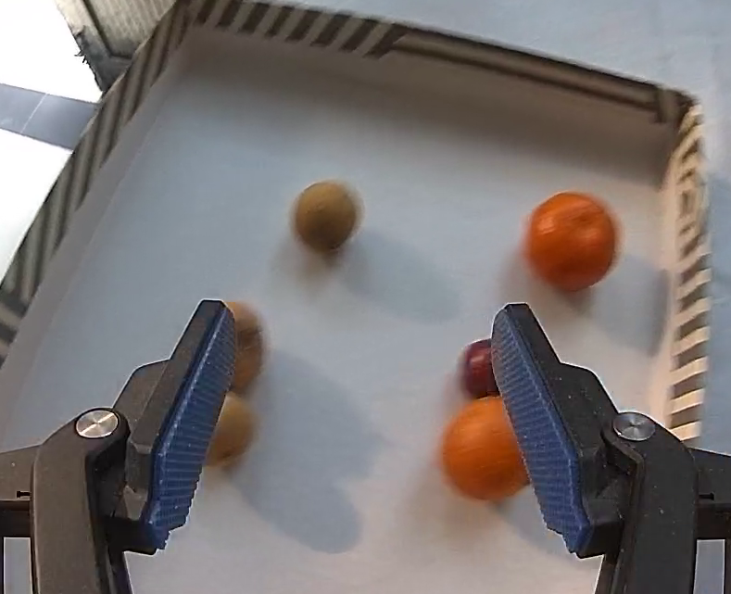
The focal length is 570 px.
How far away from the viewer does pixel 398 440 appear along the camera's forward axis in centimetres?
18.6

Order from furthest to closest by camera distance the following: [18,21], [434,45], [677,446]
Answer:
1. [18,21]
2. [434,45]
3. [677,446]

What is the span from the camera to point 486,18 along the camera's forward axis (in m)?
0.250

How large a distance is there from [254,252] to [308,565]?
114 millimetres

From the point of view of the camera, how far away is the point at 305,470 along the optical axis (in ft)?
0.601

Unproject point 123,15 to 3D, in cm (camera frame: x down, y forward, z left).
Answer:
(-53.8, 95.5, 48.6)

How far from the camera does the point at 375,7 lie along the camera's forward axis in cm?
25.3

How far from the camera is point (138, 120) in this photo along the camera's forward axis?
0.217m

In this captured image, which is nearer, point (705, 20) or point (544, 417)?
point (544, 417)

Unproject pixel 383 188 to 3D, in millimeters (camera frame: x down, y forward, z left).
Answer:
(-42, 218, -7)

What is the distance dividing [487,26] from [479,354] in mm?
165

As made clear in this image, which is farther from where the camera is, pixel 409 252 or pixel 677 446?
pixel 409 252

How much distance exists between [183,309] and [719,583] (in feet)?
0.734

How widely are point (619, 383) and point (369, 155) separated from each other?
13.0 centimetres

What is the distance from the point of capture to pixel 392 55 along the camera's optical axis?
21.7cm

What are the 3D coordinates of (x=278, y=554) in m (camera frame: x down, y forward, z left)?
(0.086, 0.174, 0.028)

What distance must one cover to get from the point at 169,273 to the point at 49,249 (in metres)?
0.047

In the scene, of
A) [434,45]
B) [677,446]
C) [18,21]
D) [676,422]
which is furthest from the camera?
[18,21]

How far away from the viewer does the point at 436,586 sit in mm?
169

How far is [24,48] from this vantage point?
1298 millimetres

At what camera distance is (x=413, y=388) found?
7.56 inches

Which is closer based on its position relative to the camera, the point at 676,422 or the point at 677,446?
the point at 677,446

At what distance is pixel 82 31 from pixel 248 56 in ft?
3.525
